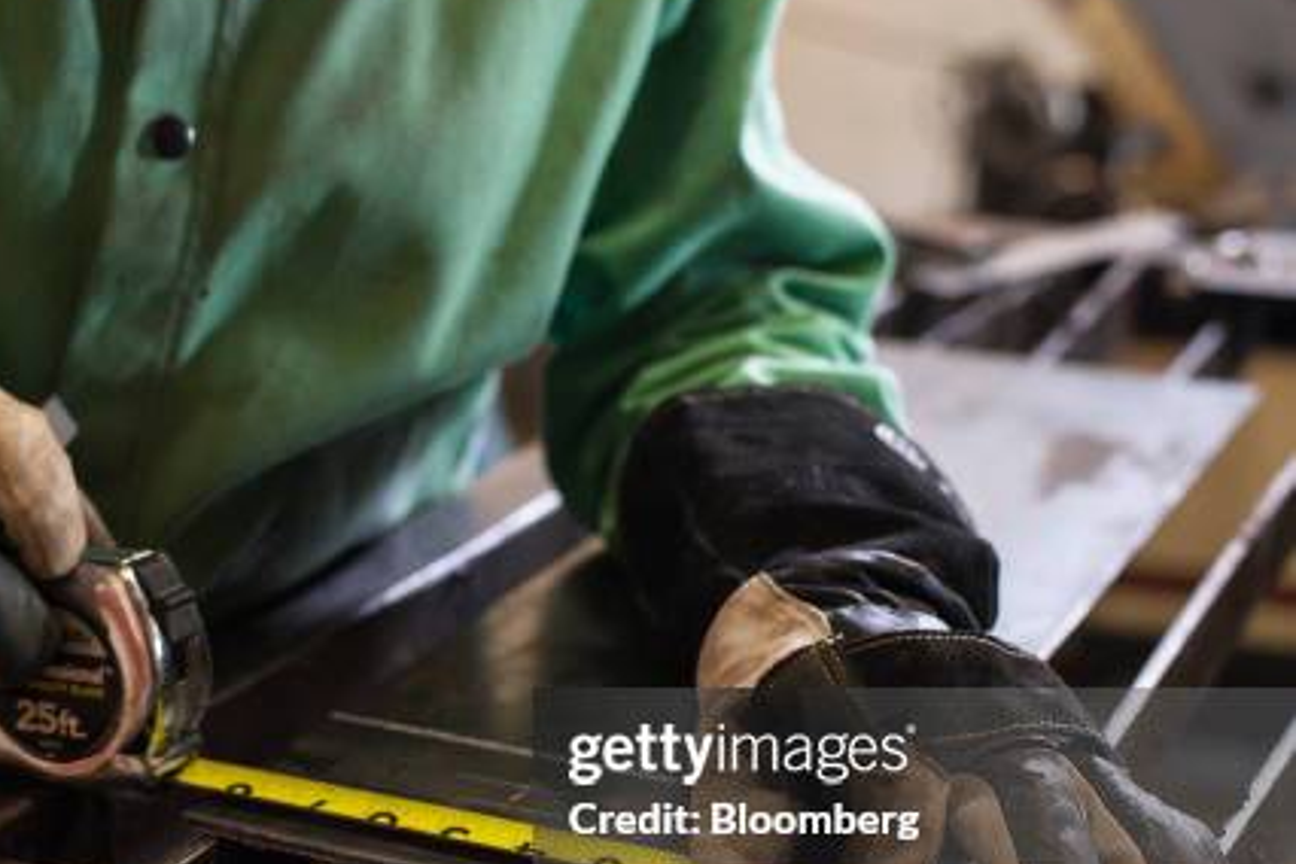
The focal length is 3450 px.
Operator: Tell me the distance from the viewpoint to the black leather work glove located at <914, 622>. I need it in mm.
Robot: About 1121 millimetres.
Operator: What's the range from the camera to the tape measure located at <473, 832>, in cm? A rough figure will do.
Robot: About 110 centimetres.
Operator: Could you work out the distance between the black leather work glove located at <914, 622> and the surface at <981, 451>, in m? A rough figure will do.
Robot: About 0.42 metres.
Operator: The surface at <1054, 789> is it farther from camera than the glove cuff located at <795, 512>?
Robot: No.
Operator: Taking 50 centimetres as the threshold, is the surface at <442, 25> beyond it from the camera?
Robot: Yes.
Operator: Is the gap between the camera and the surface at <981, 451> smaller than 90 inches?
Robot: Yes.
